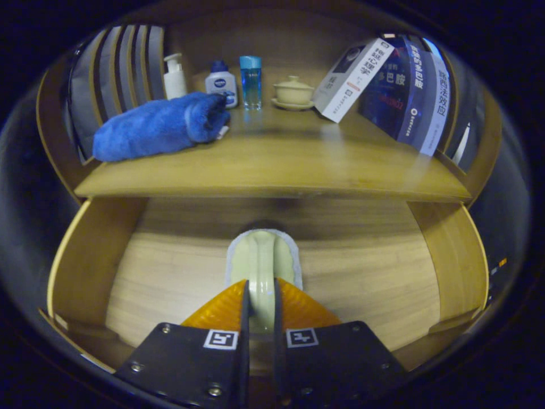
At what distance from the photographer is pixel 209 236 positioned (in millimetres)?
240

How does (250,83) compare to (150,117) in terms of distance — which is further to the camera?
(250,83)

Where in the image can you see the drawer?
(91, 255)

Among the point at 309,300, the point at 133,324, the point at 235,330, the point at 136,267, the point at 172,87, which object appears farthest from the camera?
the point at 172,87

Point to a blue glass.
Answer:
(251,80)

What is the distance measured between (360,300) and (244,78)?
44.0cm

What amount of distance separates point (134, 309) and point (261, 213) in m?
0.240

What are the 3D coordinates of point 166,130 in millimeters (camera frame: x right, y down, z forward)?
(-104, -86, 150)

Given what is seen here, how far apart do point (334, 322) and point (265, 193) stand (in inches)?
4.41

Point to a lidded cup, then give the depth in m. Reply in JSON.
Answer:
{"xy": [293, 91], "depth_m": 0.272}

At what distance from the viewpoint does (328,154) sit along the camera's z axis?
0.186 meters

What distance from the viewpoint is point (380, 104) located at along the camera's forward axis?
261 mm

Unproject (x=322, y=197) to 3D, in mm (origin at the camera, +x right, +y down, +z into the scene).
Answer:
(41, -6, 147)

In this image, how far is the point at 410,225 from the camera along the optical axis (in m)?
0.264

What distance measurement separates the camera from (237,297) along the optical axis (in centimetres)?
10.4

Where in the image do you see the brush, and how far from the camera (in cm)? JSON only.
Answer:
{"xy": [263, 262], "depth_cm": 13.6}

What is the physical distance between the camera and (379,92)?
0.813 feet

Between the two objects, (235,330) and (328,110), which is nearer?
(235,330)

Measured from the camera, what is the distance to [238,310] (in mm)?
89

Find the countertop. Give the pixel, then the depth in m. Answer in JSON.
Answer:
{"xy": [281, 165], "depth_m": 0.164}

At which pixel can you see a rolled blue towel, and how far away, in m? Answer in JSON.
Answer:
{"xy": [159, 126], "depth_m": 0.145}

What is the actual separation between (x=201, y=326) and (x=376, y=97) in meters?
0.445

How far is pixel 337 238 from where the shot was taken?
24.6cm
